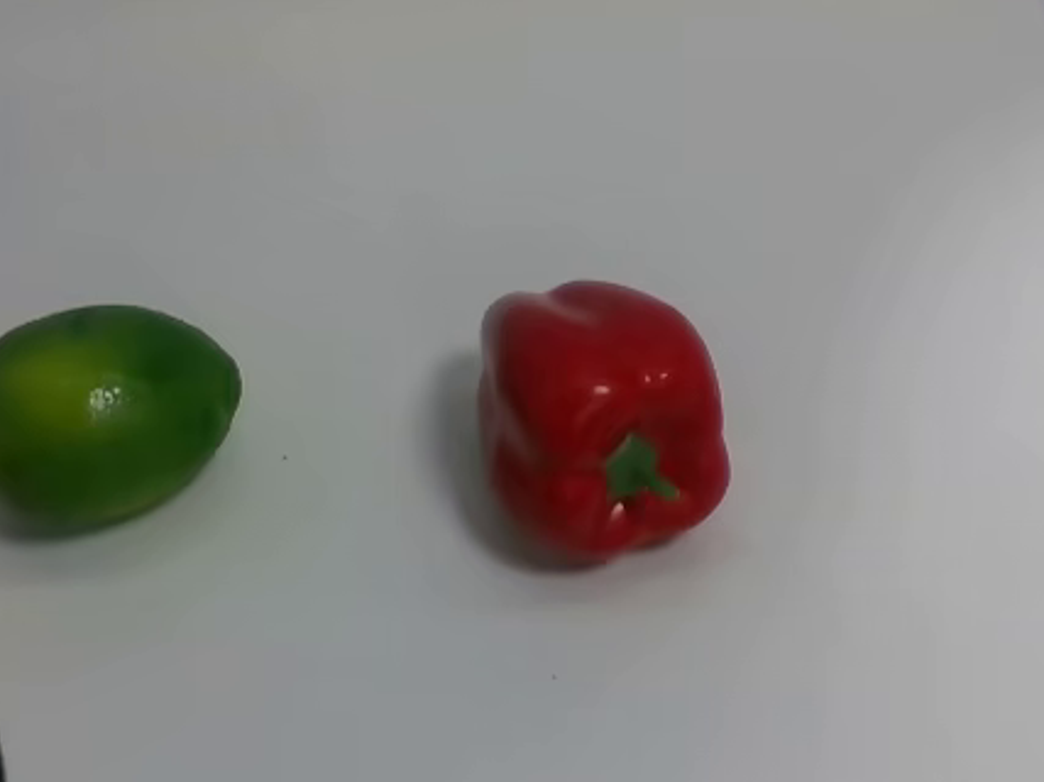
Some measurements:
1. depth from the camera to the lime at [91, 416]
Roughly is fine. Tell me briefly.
The depth is 418 mm.
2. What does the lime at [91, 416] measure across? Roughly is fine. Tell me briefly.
That'd be about 75 mm.
